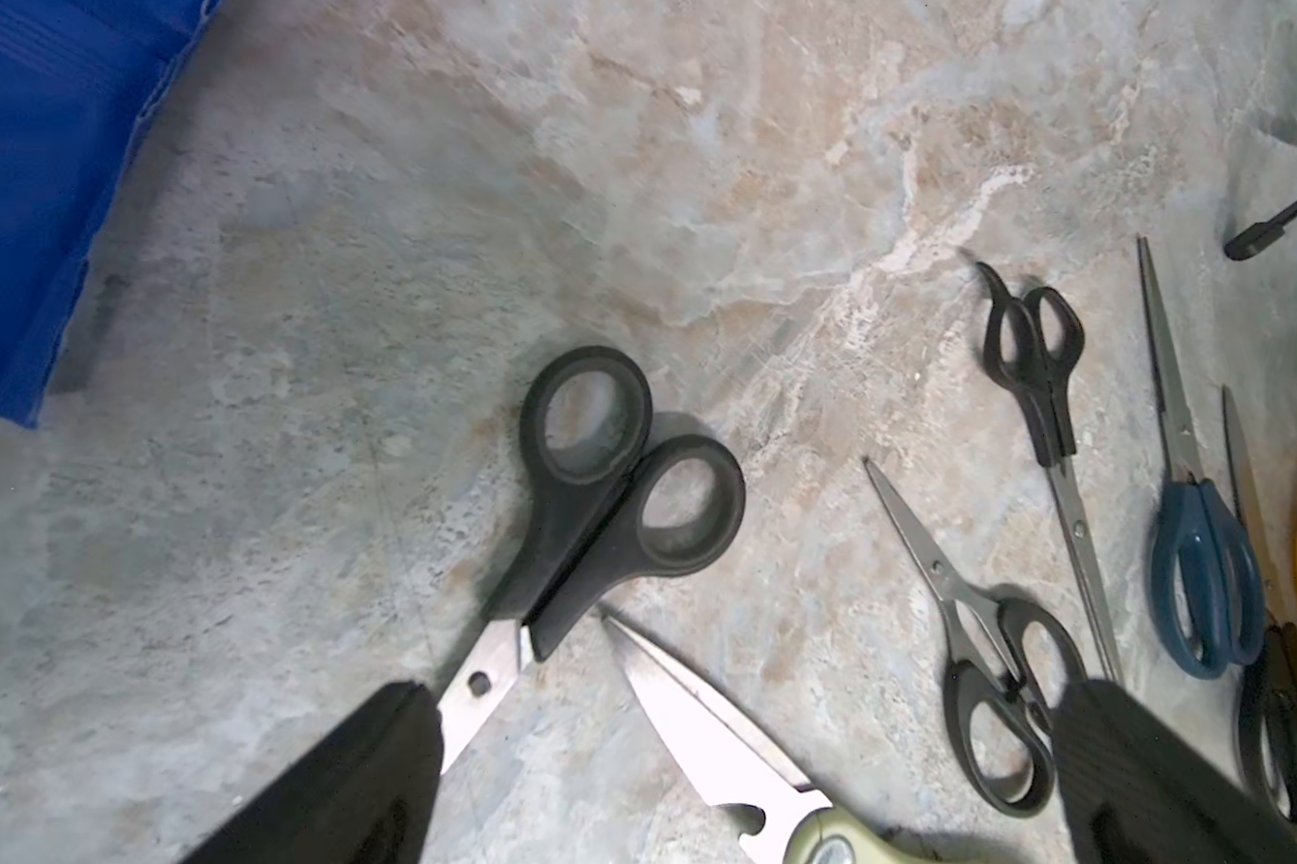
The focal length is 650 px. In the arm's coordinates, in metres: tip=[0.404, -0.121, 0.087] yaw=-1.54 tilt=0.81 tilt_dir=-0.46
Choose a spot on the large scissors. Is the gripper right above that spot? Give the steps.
Large scissors: pixel (595, 544)
Where the gripper would land: (611, 627)
Error right in the picture ≈ -0.006 m
Error up in the picture ≈ 0.019 m
Picture right, in the arm's axes = (cos(yaw), sin(yaw)) = (cos(-1.54), sin(-1.54)) = (0.031, -1.000)
Picture up, in the arm's axes = (-sin(yaw), cos(yaw)) = (1.000, 0.031)
Move = error right × picture right + error up × picture up = -0.006 × (0.031, -1.000) + 0.019 × (1.000, 0.031) = (0.019, 0.007) m
New position = tip + move = (0.404, -0.121) + (0.019, 0.007) = (0.423, -0.114) m
Distance to move = √(0.019² + 0.007²) = 0.02025 m
Lined up (within 0.02 m)? 0.02025 ≥ 0.02, so no
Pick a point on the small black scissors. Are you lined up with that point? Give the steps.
Small black scissors: pixel (1007, 690)
Where the gripper would land: (611, 627)
Error right in the picture ≈ 0.135 m
Error up in the picture ≈ -0.029 m
Picture right, in the arm's axes = (cos(yaw), sin(yaw)) = (cos(-1.54), sin(-1.54)) = (0.031, -1.000)
Picture up, in the arm's axes = (-sin(yaw), cos(yaw)) = (1.000, 0.031)
Move = error right × picture right + error up × picture up = 0.135 × (0.031, -1.000) + (-0.029) × (1.000, 0.031) = (-0.025, -0.136) m
New position = tip + move = (0.404, -0.121) + (-0.025, -0.136) = (0.379, -0.257) m
Distance to move = √((-0.025)² + (-0.136)²) = 0.138 m
Lined up (within 0.02 m)? 0.138 ≥ 0.02, so no
